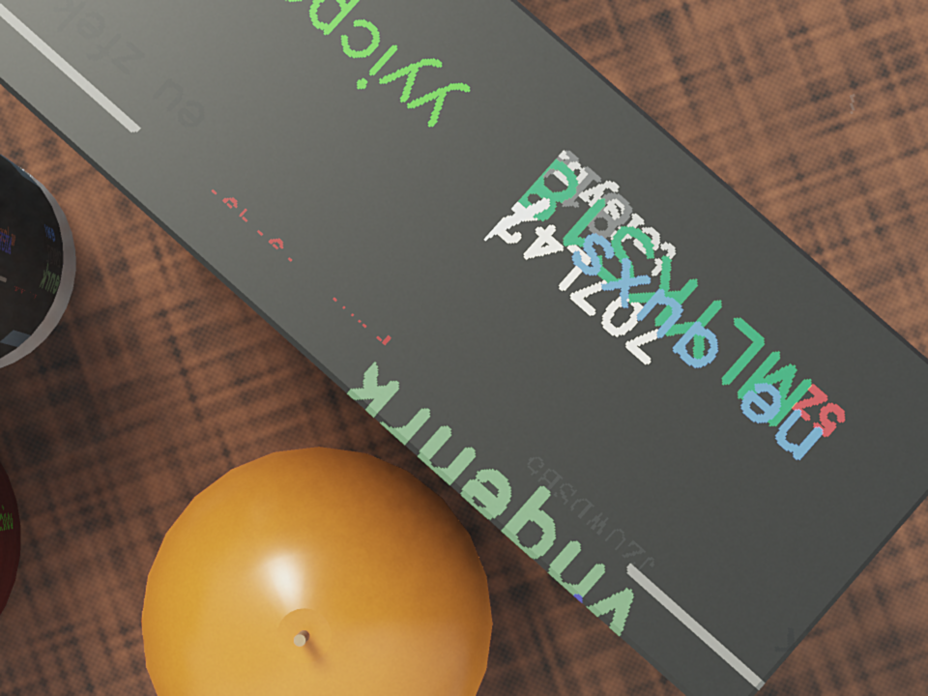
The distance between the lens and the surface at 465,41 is 25.2 centimetres.
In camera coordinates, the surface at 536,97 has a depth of 25.2 centimetres.
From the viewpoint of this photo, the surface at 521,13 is 25.3 centimetres away.
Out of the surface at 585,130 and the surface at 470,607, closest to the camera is the surface at 585,130.
